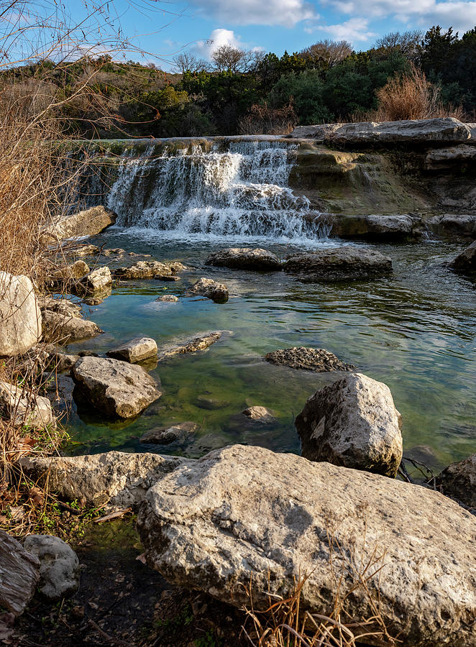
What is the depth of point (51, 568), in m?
2.016
